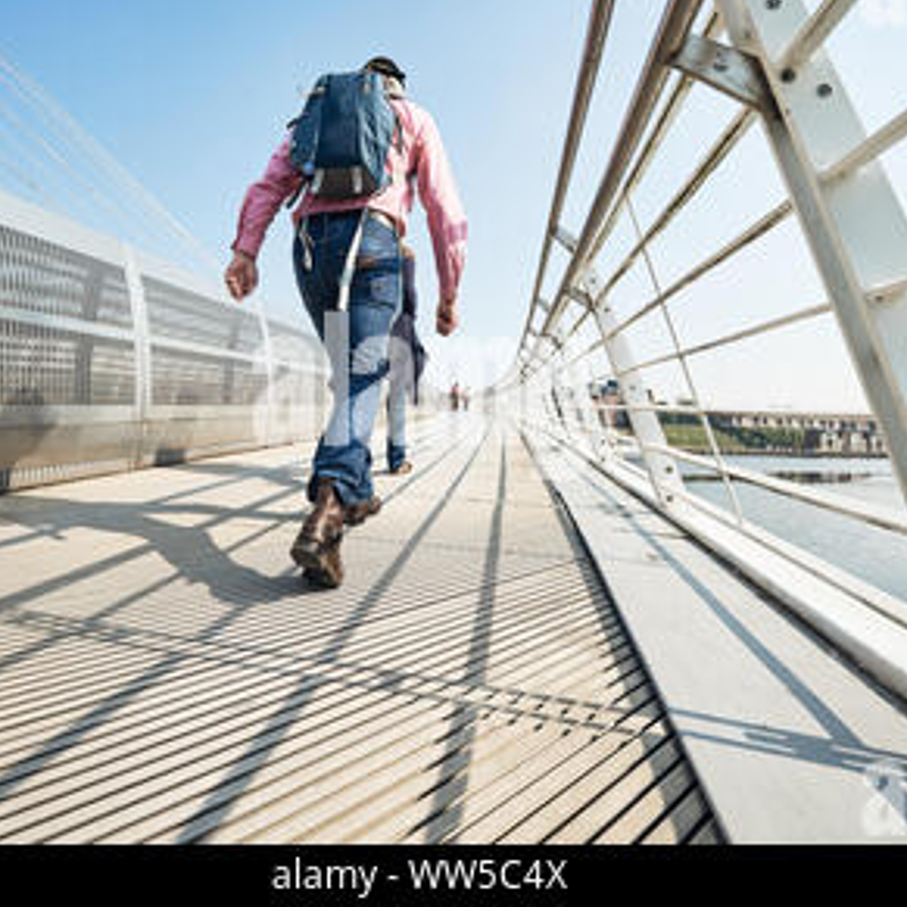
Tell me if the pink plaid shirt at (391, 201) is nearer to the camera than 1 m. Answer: no
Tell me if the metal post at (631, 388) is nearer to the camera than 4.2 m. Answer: yes
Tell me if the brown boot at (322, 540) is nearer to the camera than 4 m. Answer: yes
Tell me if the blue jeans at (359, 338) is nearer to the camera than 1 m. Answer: no
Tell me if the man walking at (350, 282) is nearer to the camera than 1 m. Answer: no
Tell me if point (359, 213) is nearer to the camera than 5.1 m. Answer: yes
